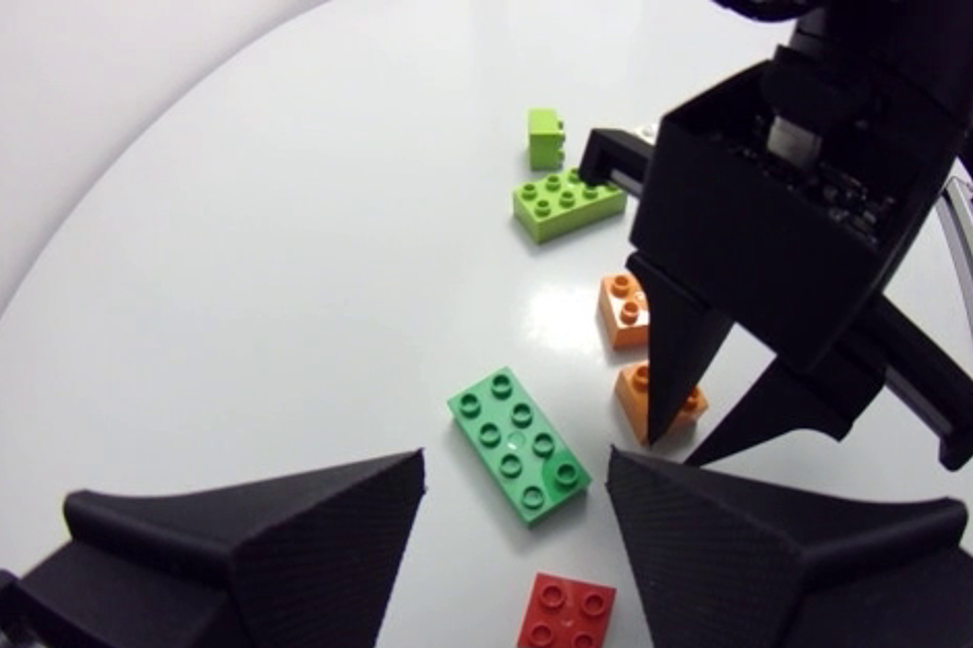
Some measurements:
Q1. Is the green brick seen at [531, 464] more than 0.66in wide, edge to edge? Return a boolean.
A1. True

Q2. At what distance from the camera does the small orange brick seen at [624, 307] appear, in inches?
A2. 8.6in

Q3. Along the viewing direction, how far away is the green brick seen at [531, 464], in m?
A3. 0.184m

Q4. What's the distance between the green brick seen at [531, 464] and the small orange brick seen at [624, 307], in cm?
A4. 8.6cm

